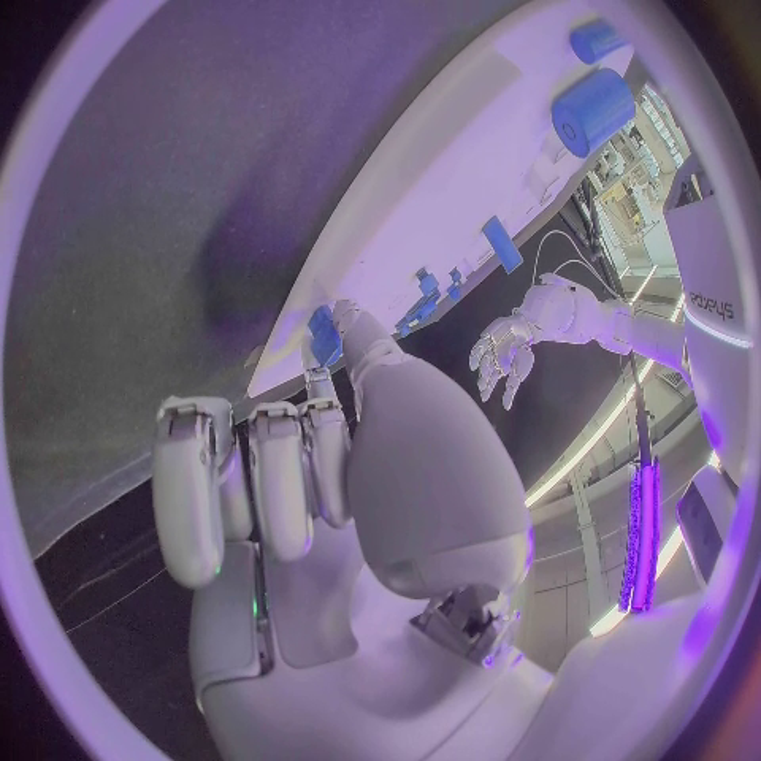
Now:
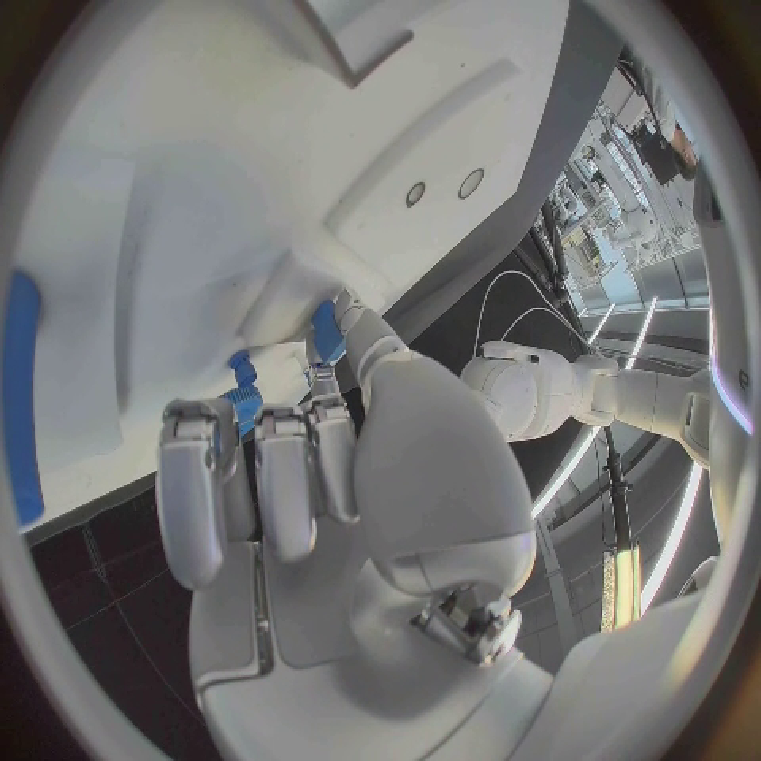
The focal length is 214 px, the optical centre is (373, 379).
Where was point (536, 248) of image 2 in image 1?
[576, 210]
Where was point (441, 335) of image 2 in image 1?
[500, 280]
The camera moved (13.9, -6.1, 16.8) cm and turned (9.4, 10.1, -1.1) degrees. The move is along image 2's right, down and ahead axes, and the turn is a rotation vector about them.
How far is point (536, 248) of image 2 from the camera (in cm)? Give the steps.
Same point in image 1: (576, 210)
Lens distortion: too large to triangulate
Depth by eye ≈ 54.8 cm
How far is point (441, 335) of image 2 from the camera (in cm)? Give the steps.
Same point in image 1: (500, 280)
Lens distortion: too large to triangulate
Depth by eye ≈ 64.1 cm
